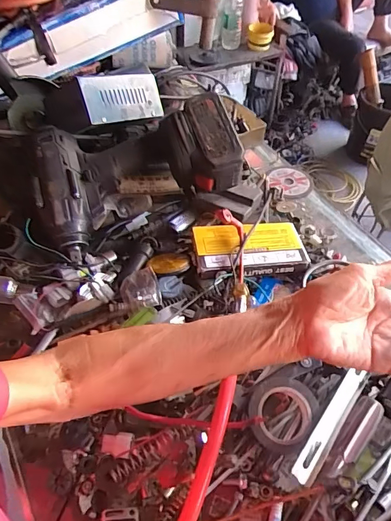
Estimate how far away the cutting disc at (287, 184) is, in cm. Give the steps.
Edge pixels: (268, 183), (312, 183)
True size ≈ 7.1 cm
Apparent size = 312 − 268 = 44 px
Focal length ≈ 410 px
Depth = focal length × true size ÷ apparent size = 410 × 7.1 ÷ 44 = 66.2 cm
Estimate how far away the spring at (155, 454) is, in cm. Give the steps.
Edge pixels: (114, 482), (188, 427)
True size ≈ 8.6 cm
Apparent size = √((188 − 114)² + (482 − 427)²) = 92 px
Depth = focal length × true size ÷ apparent size = 410 × 8.6 ÷ 92 = 38.3 cm
